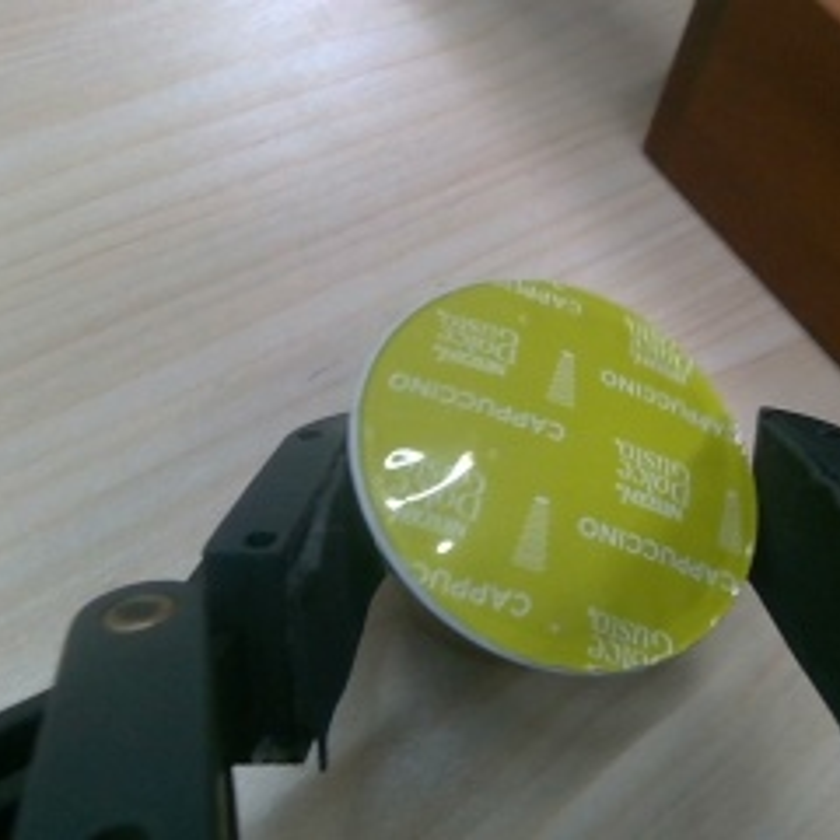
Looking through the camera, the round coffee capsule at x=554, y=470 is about 8.5 centimeters away.
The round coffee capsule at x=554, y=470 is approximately 4.9 centimeters in width.
